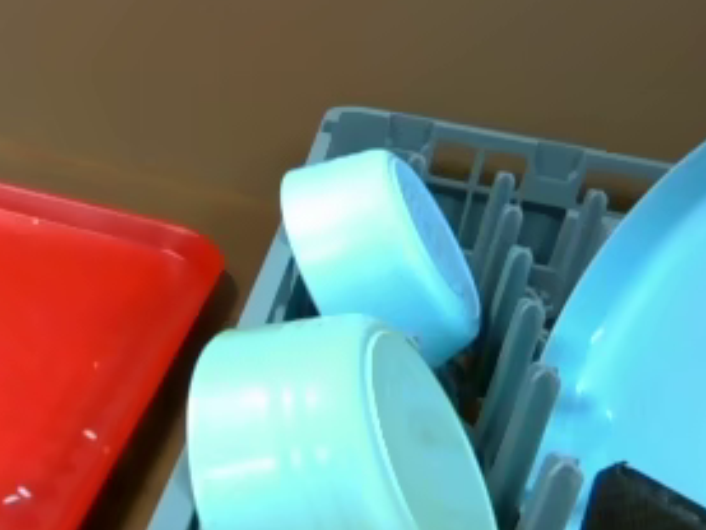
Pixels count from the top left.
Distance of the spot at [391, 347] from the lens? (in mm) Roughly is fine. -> About 253 mm
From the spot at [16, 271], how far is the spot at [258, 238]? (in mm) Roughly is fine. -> About 176 mm
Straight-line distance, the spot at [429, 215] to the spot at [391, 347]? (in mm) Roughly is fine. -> About 152 mm
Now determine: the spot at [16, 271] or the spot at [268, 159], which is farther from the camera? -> The spot at [268, 159]
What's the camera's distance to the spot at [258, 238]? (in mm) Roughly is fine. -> About 584 mm
